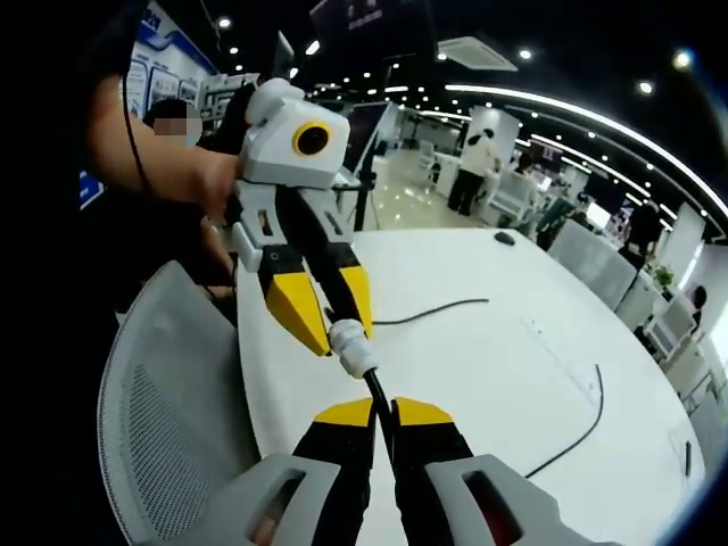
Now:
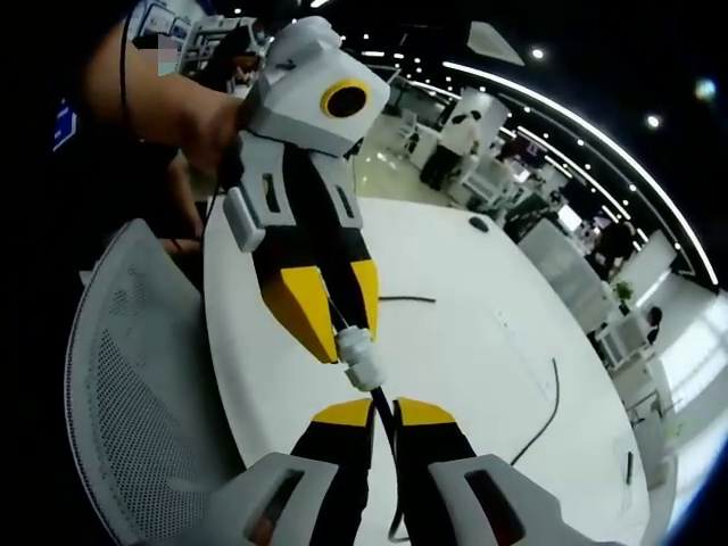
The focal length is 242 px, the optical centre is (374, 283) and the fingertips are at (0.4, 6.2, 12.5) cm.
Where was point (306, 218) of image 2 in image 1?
[297, 238]
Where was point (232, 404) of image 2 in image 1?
[262, 424]
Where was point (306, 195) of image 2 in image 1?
[297, 221]
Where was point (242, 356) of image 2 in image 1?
[274, 382]
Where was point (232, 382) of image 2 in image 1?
[265, 407]
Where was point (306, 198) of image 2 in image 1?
[297, 223]
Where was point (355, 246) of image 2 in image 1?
[344, 256]
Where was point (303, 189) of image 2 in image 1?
[293, 217]
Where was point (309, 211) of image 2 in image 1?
[300, 232]
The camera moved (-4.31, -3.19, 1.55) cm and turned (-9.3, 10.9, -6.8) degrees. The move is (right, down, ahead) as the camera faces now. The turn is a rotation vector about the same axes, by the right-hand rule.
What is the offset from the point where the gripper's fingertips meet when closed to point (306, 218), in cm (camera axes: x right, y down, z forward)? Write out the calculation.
Match in image 1: (297, 238)
Lens distortion: small
Corrected for the turn = (297, 238) rotated by (9.3, -10.9, 6.8) degrees = (246, 177)
Disparity in x = 246 − 306 = -60 px
Pixels from centre = 246 − 374 = -128 px
Depth = (focal length × move right − pixels from centre × move ahead) / disparity = (242 × (-4.31) − (-128) × 1.55) / (-60) = (-1043.02 − (-198.4)) / (-60) = -844.62 / (-60) = 14.1 cm
Right of the camera ≈ -4.2 cm
Down from the camera ≈ -3.9 cm
From the fingertips = (right, down, depth) − fingertips = (-4.2, -3.9, 14.1) − (0.4, 6.2, 12.5) = (-4.6, -10.1, 1.6) cm
If I closed now, would that point be between the fingertips? no
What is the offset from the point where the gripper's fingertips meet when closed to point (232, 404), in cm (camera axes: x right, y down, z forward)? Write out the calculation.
Match in image 1: (262, 424)
Lens distortion: large, but it mostly cancels out here
Corrected for the turn = (262, 424) rotated by (9.3, -10.9, 6.8) degrees = (197, 371)
Disparity in x = 197 − 232 = -35 px
Pixels from centre = 197 − 374 = -177 px
Depth = (focal length × move right − pixels from centre × move ahead) / disparity = (242 × (-4.31) − (-177) × 1.55) / (-35) = (-1043.02 − (-274.35)) / (-35) = -768.67 / (-35) = 22.0 cm
Right of the camera ≈ -16.6 cm
Down from the camera ≈ 14.2 cm
From the fingertips = (right, down, depth) − fingertips = (-16.6, 14.2, 22.0) − (0.4, 6.2, 12.5) = (-17.0, 8.0, 9.5) cm
If I closed now, would that point be between the fingertips? no
